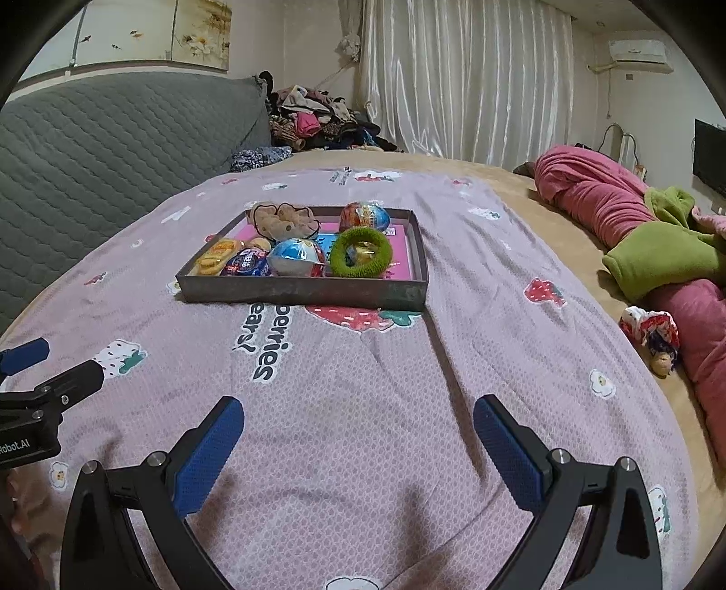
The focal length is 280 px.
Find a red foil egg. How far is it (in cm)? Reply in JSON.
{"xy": [365, 217], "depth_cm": 39.6}
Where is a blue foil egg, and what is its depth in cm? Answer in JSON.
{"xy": [295, 258], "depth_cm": 28.3}
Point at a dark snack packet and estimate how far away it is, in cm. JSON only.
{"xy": [246, 263], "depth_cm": 32.0}
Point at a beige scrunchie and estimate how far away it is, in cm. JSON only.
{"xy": [282, 219], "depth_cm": 41.3}
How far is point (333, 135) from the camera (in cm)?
159.7
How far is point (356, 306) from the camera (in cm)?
29.9
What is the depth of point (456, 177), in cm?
83.4
